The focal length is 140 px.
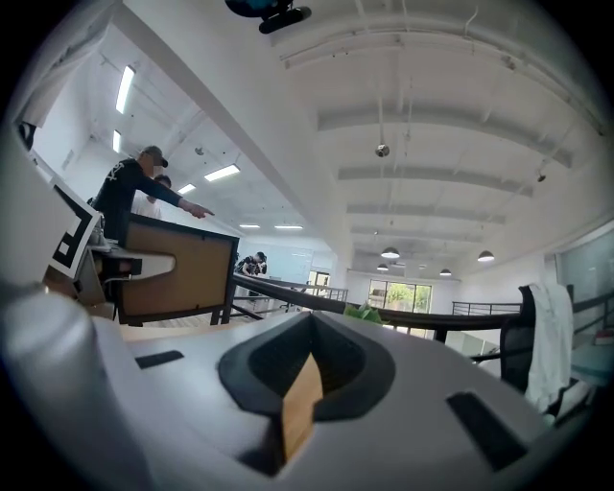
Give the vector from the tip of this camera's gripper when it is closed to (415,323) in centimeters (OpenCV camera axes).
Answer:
(49.7, 32.6, 42.5)

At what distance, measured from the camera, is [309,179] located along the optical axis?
86.75 inches

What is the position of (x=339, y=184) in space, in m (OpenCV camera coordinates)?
(0.697, -1.388, 3.319)

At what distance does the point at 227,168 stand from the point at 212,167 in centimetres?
119.4

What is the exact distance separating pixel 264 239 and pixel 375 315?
5.794 m

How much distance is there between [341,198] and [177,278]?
12.879 ft

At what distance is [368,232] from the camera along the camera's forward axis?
15.098 ft

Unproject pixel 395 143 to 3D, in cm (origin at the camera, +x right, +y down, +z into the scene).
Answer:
(149.5, -173.0, 202.7)

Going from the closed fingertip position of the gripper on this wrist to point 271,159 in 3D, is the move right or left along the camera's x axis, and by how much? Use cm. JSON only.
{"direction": "left", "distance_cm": 40.5}

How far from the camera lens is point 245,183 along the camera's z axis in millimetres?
3727

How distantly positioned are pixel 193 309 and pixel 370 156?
3.220 meters

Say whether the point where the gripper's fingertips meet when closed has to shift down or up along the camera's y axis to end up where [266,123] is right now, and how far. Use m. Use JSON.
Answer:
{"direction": "up", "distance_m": 1.287}

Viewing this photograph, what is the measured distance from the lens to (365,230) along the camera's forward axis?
4639 millimetres

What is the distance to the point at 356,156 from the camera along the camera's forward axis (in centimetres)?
257.9

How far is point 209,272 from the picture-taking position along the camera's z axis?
235 millimetres

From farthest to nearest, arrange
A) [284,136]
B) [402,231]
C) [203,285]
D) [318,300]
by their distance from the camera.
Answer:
[402,231] → [284,136] → [318,300] → [203,285]

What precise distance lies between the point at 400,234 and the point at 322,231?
2.913 meters

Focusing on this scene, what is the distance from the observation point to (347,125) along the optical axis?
200.5 cm

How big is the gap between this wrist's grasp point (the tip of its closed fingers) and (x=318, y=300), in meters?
0.675

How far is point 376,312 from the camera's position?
43.4 centimetres

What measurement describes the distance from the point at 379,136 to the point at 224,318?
322.6 centimetres

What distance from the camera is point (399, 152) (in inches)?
85.71

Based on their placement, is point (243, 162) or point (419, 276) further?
point (419, 276)

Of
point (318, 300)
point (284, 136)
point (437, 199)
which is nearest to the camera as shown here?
point (318, 300)

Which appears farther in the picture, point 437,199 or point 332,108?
point 437,199

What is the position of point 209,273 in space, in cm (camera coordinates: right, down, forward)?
(-18.7, 5.9, 23.5)

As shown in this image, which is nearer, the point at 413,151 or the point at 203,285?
the point at 203,285
